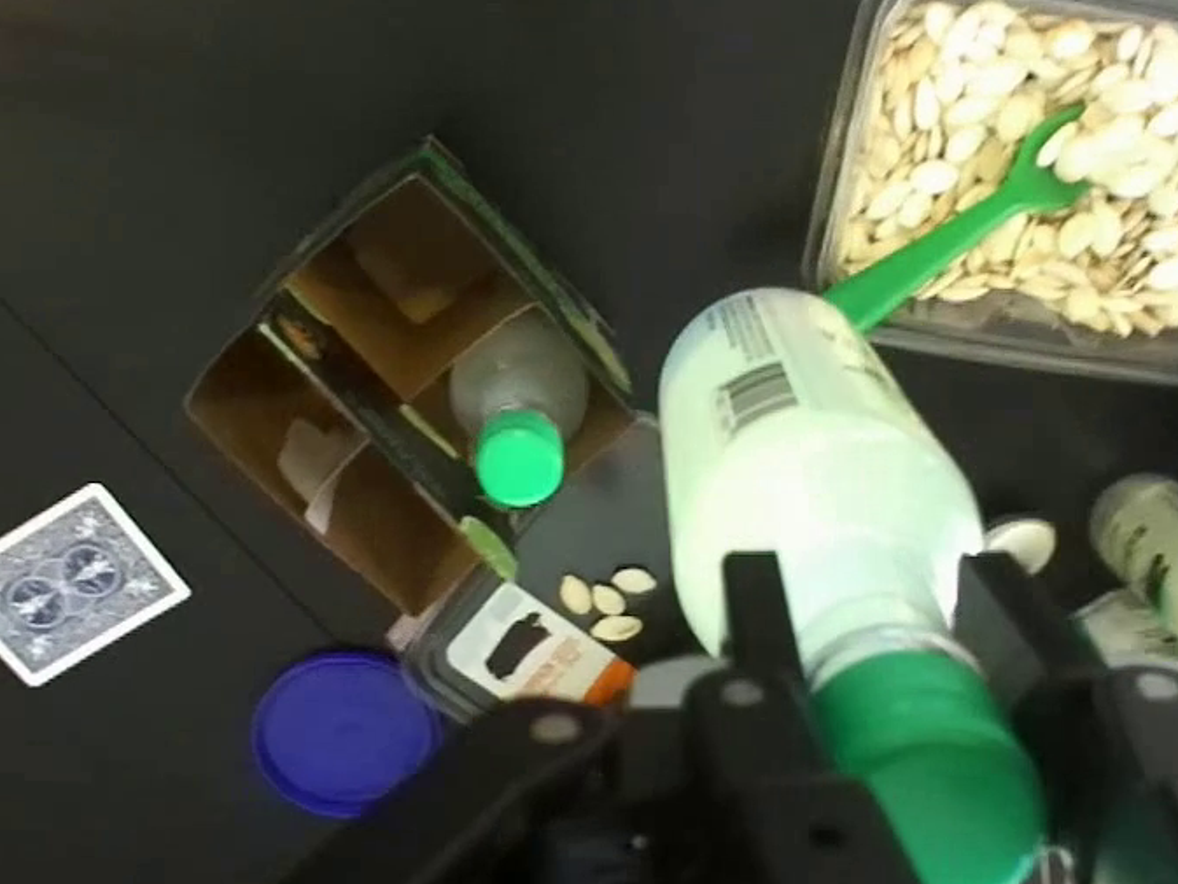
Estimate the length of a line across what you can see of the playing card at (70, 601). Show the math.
Actual span ≈ 6.5 cm
Edge pixels: (24, 525), (99, 649)
Span in the image = sqrt((99 - 24)^2 + (649 - 525)^2) = 145 px
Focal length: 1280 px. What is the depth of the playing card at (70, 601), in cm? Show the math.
Depth = focal length * actual span / span in the image = 1280 * 6.5 / 145 = 57.4 cm
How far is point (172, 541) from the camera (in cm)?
55.9
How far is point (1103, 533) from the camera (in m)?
0.579
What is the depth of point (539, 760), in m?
0.114
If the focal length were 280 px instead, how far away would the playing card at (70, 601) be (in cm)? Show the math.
Depth = focal length * actual span / span in the image = 280 * 6.5 / 145 = 12.6 cm
